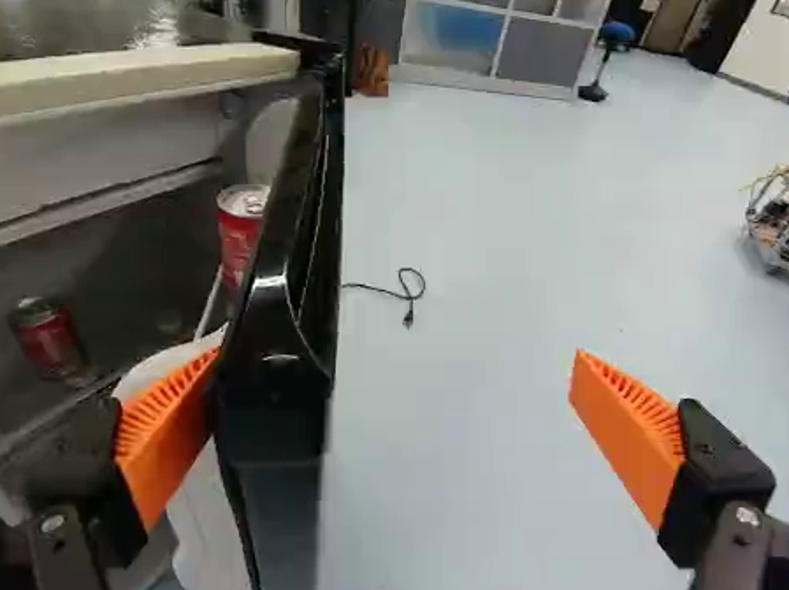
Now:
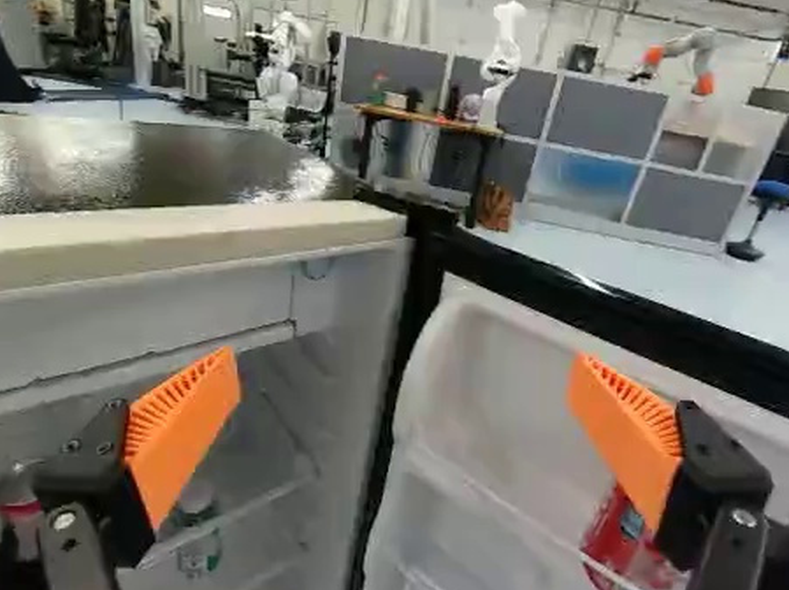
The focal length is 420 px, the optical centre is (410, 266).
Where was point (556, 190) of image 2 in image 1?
[428, 48]
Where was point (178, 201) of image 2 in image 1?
[116, 47]
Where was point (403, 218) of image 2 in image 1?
[297, 54]
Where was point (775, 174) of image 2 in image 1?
[621, 16]
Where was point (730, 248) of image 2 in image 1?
[581, 92]
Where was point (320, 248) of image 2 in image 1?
[240, 78]
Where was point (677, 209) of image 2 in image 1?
[538, 58]
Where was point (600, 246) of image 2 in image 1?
[473, 101]
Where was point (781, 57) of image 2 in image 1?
out of view
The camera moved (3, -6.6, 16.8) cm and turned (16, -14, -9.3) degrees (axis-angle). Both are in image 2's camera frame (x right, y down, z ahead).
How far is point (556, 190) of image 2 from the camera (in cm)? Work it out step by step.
Same point in image 1: (428, 48)
Lens distortion: small
Without the rotation = (428, 48) rotated by (-16, 14, 9.3) degrees = (552, 188)
Disparity in x = 552 - 556 = -4 px, too small to triangulate
Estimated depth ~ 359.9 cm
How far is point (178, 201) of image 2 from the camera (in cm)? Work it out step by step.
Same point in image 1: (116, 47)
Lens distortion: small
Without the rotation = (116, 47) rotated by (-16, 14, 9.3) degrees = (290, 168)
Disparity in x = 290 - 178 = 112 px
Pixels from centre = 290 - 410 = -120 px
Depth = (focal length * move right - pixels from centre * move ahead) / disparity = (420 * 3 - (-120) * 16.8) / 112 = (1260 - (-2016)) / 112 = 3276 / 112 = 29.2 cm
